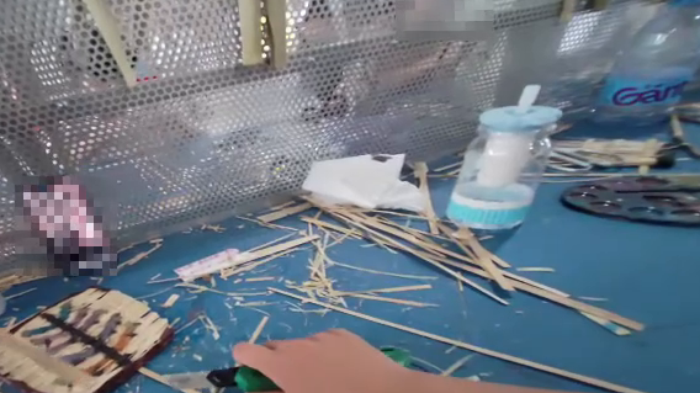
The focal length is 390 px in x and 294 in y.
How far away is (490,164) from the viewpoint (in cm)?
52.1

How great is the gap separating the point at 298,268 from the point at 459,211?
237mm

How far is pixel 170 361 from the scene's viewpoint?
29.6 cm

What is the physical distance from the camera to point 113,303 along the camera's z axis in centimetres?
37.0

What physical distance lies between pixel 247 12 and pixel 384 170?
0.306 m

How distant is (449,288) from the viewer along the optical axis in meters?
0.427

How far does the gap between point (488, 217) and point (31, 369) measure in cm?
56.6

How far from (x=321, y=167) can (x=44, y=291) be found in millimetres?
447

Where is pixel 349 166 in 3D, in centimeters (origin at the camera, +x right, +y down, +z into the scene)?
(-0.5, -5.5, 61.2)

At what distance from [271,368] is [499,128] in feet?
1.288

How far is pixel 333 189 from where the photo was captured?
1.979 ft

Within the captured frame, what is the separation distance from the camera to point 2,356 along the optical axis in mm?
272

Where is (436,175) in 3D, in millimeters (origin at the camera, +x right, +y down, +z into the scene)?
(128, -39, 734)

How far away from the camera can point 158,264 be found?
18.17 inches

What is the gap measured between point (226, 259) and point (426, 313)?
0.763ft

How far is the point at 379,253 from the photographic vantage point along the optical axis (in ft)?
1.602

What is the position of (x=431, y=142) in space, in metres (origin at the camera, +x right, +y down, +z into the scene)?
(0.129, -0.119, 0.815)

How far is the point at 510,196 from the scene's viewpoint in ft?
1.780
